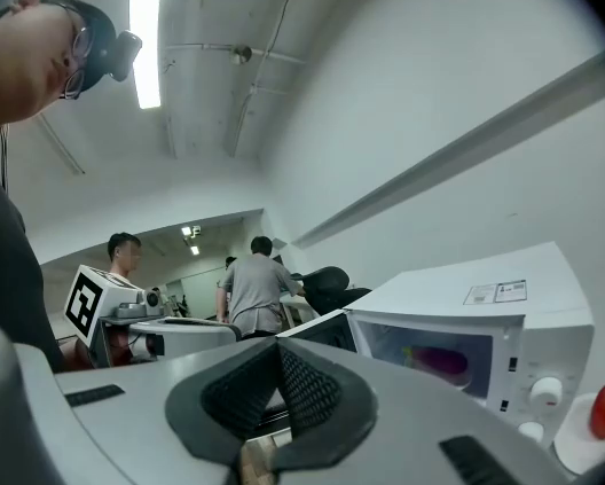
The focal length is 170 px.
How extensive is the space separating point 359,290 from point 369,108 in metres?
1.342

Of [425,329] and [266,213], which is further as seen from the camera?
[266,213]

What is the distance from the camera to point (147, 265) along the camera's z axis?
3.389m

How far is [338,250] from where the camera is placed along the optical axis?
79.13 inches

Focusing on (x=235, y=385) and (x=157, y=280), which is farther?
(x=157, y=280)

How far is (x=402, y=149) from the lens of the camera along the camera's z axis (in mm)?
1067

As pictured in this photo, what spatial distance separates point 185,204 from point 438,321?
277.4 centimetres

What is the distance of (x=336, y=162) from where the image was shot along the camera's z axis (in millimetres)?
1593

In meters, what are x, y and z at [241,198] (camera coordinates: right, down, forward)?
(-0.948, -0.694, 2.581)

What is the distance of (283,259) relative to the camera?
2902mm

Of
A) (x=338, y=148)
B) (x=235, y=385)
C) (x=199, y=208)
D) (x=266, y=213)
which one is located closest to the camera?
(x=235, y=385)

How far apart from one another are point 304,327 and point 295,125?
7.327 feet

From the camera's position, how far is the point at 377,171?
1.279 metres

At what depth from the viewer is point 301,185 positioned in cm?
211.2

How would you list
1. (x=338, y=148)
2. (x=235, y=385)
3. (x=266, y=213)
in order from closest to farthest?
(x=235, y=385) < (x=338, y=148) < (x=266, y=213)

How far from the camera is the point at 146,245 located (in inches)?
135.80

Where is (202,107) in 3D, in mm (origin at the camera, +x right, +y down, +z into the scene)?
(-1229, -1779, 1713)

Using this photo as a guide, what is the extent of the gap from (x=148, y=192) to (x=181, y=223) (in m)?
0.722

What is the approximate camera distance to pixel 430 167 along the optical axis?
1034mm

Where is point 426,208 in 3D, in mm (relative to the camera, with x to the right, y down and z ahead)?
(895, -254, 1128)

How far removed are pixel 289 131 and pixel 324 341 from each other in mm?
2349

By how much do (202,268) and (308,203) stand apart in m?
3.595

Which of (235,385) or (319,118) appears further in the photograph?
(319,118)
